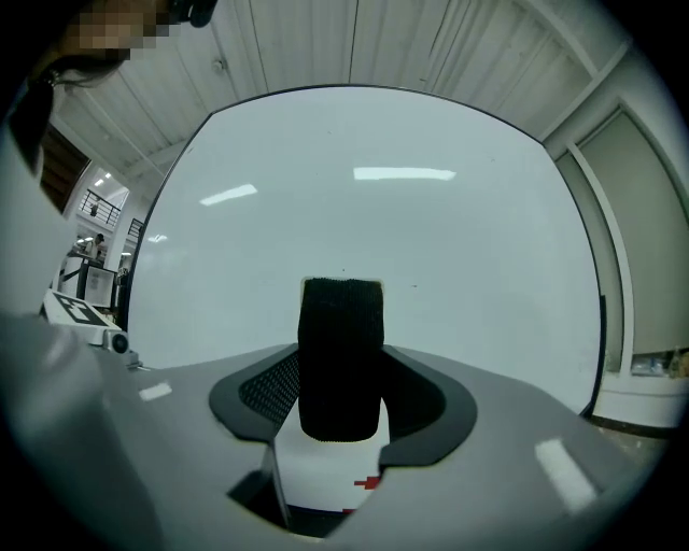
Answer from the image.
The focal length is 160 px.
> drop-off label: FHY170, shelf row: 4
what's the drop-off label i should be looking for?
the drop-off label is FHY170.
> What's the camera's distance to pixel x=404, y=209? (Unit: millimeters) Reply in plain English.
From where the picture was taken, pixel x=404, y=209 is about 190 mm away.
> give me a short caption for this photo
gripper facing a blank whiteboard
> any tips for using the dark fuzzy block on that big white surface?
keep its soft dark face flat against the surface and wipe with light, even pressure.
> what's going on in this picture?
a fisheye view shows a gripper with a dark, soft-looking block between its fingers, facing a big blank whiteboard in a bright room.
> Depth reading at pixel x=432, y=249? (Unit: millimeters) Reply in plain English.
The distance between the camera and pixel x=432, y=249 comes out to 178 mm.
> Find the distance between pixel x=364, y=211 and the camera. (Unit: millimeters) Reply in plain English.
The z-distance from the camera to pixel x=364, y=211 is 189 mm.
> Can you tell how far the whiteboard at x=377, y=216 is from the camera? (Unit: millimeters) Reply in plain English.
In camera coordinates, the whiteboard at x=377, y=216 has a depth of 188 mm.
